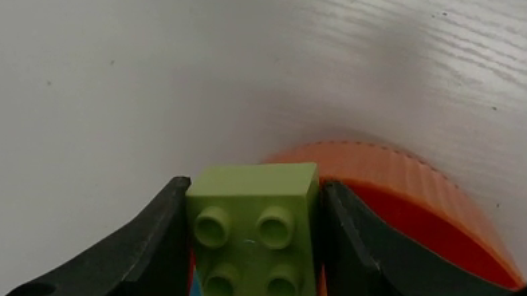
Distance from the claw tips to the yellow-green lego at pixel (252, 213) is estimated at 26 mm.
